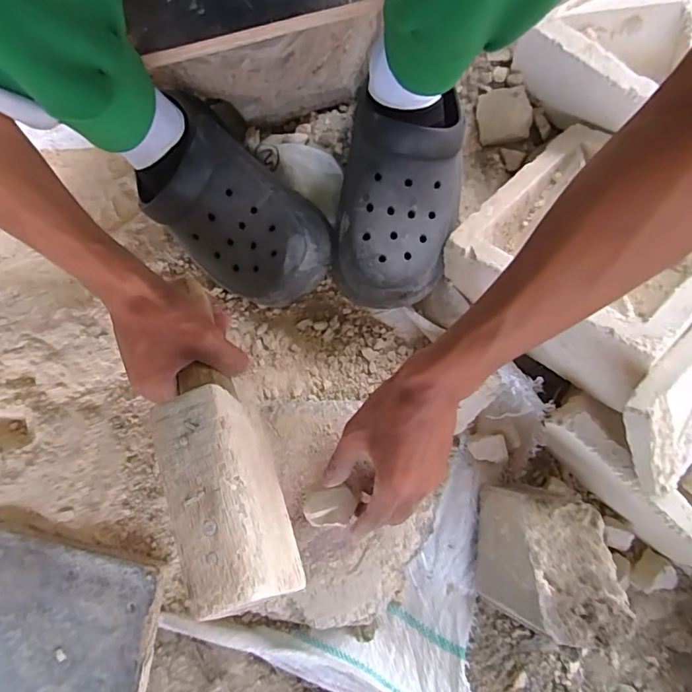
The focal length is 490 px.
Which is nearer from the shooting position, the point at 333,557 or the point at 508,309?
the point at 508,309

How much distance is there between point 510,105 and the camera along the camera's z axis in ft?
1.705

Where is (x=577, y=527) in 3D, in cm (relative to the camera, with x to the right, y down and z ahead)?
(19.5, 15.3, 41.0)

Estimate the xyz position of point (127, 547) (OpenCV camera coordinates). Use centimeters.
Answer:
(-20.7, 19.1, 46.2)

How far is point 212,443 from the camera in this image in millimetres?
313

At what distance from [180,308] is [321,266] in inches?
5.73

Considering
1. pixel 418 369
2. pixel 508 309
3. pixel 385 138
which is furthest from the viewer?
pixel 385 138

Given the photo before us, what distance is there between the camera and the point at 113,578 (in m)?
0.445

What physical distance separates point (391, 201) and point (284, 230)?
10.0 cm

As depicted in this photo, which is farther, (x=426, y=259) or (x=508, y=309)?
(x=426, y=259)

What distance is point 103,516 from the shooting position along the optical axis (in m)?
0.464

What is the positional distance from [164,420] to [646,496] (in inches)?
15.10

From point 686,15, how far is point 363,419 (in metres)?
0.465

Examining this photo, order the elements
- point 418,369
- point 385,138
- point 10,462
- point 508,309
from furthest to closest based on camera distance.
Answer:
1. point 10,462
2. point 385,138
3. point 418,369
4. point 508,309

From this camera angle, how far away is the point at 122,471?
0.466 meters

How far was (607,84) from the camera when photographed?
1.431 feet

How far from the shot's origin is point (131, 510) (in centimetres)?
46.3

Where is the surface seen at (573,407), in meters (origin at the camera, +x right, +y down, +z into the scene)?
(0.197, 0.053, 0.421)

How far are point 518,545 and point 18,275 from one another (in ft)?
1.748

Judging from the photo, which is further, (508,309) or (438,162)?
(438,162)

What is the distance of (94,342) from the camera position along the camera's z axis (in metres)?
0.468

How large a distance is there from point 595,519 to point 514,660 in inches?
6.69

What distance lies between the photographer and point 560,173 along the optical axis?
0.470 metres
